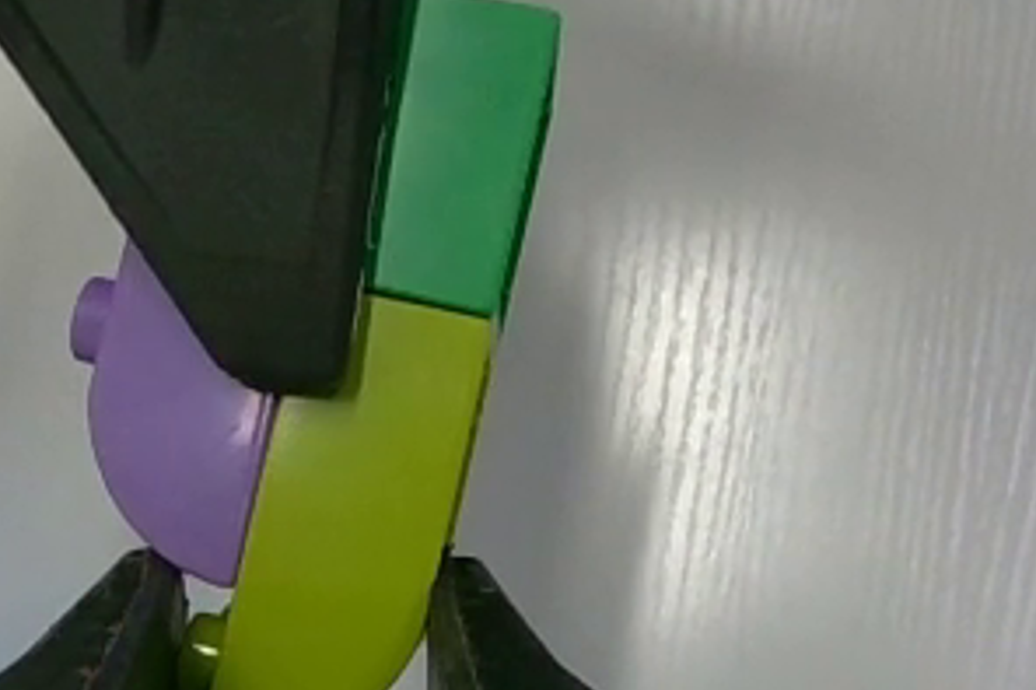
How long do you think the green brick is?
2.9 cm

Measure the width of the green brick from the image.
1.4 cm

